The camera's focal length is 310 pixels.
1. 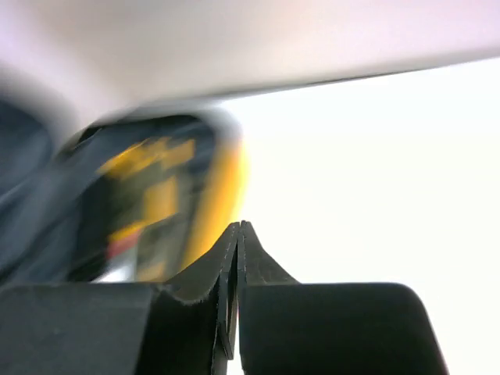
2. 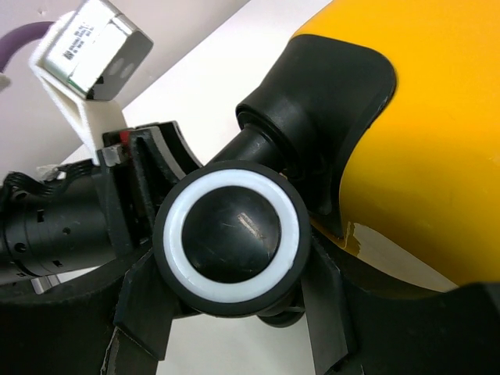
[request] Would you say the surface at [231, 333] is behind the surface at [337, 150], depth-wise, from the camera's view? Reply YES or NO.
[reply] YES.
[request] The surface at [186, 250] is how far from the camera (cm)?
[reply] Approx. 10.4 centimeters.
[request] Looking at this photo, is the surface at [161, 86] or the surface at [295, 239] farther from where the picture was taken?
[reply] The surface at [161, 86].
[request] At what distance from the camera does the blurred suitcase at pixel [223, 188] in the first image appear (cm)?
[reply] Approx. 49.8 centimeters.
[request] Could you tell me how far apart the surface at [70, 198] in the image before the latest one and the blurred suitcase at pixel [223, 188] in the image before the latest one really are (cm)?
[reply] Approx. 38.4 centimeters.
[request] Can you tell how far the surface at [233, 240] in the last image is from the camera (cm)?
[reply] Approx. 10.4 centimeters.
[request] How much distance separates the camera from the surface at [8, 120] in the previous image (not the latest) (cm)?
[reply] Approx. 62.4 centimeters.
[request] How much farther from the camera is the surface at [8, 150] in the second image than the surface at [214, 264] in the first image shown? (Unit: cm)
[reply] 46.0 centimeters.
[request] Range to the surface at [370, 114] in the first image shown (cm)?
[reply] Approx. 51.3 centimeters.
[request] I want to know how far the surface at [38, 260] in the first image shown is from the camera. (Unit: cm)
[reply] Approx. 60.6 centimeters.
